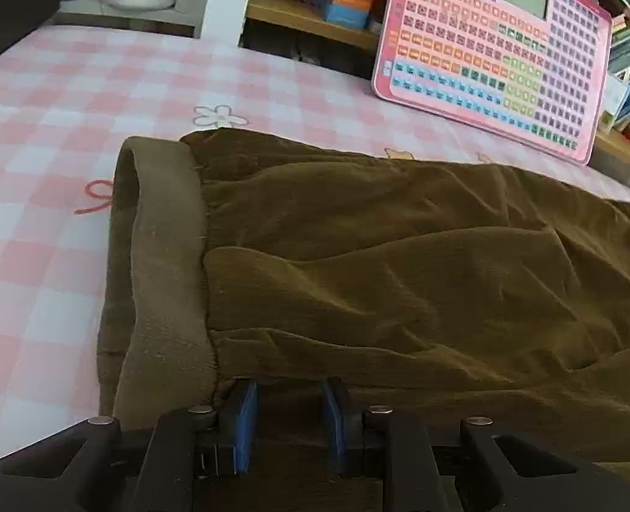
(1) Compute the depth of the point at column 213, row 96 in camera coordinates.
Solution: 327 mm
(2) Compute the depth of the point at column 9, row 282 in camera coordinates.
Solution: 167 mm
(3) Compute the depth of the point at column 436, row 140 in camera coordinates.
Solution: 387 mm
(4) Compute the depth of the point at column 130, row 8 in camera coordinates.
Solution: 425 mm
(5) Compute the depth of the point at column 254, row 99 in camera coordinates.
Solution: 342 mm
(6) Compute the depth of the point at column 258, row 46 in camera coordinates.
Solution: 450 mm
